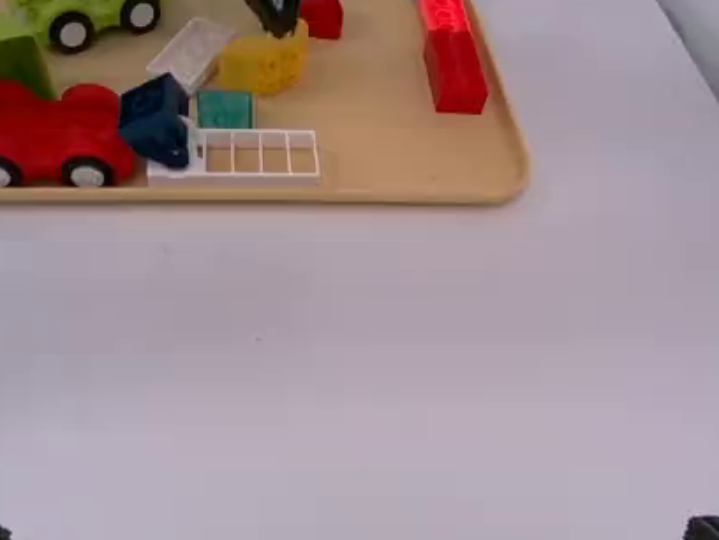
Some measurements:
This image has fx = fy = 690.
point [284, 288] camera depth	36.8 cm
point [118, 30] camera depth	47.9 cm
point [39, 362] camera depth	32.3 cm
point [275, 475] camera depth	30.5 cm
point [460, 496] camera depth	31.0 cm
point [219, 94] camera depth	41.0 cm
